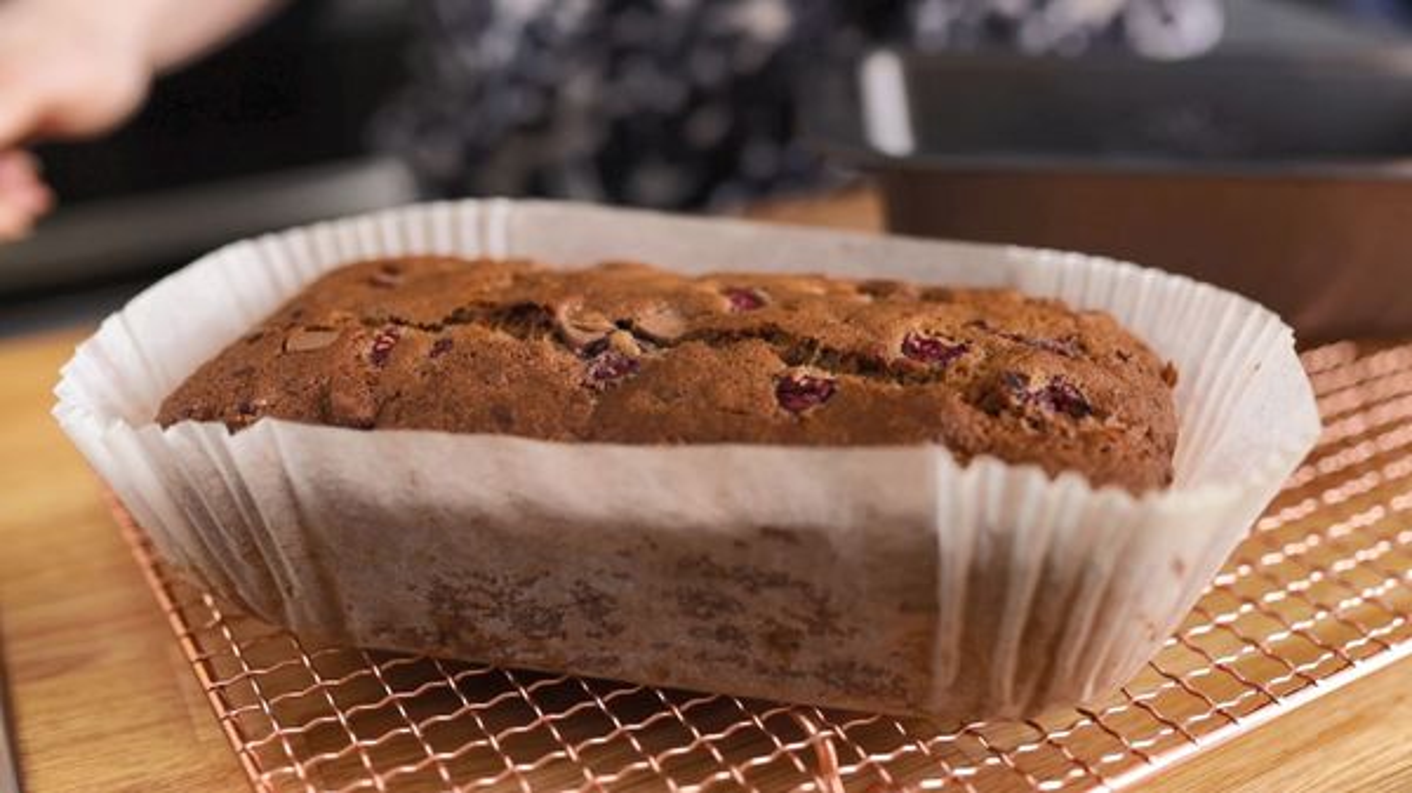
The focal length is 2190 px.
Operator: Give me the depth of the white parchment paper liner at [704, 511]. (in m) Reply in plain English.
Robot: The distance between the lens and the white parchment paper liner at [704, 511] is 0.443 meters.
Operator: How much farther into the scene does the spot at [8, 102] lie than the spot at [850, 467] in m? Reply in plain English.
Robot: The depth of the spot at [8, 102] exceeds that of the spot at [850, 467] by 0.150 meters.
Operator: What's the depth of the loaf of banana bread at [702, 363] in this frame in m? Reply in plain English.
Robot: The loaf of banana bread at [702, 363] sits 0.489 meters from the camera.
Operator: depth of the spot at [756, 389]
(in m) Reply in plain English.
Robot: The spot at [756, 389] sits 0.480 meters from the camera.
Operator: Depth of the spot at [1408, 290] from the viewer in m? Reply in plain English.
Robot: From the viewpoint of this photo, the spot at [1408, 290] is 0.616 meters away.
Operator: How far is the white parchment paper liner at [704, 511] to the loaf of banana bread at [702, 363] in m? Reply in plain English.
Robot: The distance of the white parchment paper liner at [704, 511] from the loaf of banana bread at [702, 363] is about 0.055 meters.
